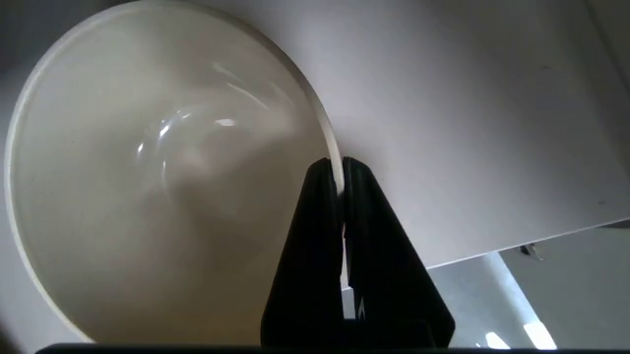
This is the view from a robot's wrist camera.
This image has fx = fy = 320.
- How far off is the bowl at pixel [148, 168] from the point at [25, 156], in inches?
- Around 2.1 in, point to point.
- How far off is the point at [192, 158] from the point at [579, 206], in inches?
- Around 8.4 in, point to point.
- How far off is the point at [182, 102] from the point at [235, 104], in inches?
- Around 1.2 in, point to point.
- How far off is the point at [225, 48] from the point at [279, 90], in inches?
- Around 1.2 in, point to point.
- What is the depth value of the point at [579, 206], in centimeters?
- The depth is 16.5 cm.
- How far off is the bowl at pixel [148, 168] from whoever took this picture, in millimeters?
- It's roughly 186 mm from the lens.
